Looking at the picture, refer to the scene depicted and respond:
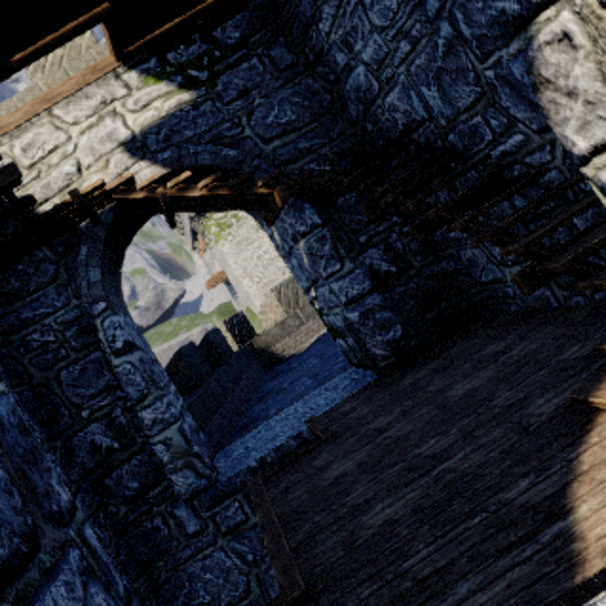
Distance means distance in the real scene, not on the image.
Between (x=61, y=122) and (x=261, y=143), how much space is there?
9.56 ft

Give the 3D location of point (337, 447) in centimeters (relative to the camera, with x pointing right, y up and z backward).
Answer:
(32, -158, -685)

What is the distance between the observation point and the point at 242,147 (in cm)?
875

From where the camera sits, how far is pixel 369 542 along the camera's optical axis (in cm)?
433

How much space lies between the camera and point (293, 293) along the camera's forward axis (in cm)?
2061

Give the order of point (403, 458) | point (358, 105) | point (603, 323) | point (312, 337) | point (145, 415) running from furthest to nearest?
point (312, 337) → point (358, 105) → point (145, 415) → point (603, 323) → point (403, 458)

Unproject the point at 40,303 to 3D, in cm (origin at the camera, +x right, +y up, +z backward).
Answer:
(-374, 0, -814)

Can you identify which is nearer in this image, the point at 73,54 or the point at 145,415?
the point at 145,415

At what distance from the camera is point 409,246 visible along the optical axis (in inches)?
356

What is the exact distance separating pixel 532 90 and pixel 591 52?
436 mm

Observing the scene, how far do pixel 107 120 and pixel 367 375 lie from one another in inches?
215

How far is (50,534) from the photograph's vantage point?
6.98ft

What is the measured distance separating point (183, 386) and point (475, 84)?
27.9ft

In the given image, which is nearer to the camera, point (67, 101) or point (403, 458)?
point (403, 458)

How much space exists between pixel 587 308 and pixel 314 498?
3.35 m

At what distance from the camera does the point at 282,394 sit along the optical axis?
12.9 metres

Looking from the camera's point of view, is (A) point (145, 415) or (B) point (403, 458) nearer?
(B) point (403, 458)

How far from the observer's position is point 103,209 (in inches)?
326

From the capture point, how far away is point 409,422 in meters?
6.29

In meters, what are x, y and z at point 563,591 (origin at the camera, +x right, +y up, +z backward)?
(1.12, -1.27, -2.93)

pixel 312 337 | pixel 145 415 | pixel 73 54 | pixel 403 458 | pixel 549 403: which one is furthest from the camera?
pixel 312 337

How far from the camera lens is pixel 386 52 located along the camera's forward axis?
717 centimetres

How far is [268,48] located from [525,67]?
6676 millimetres
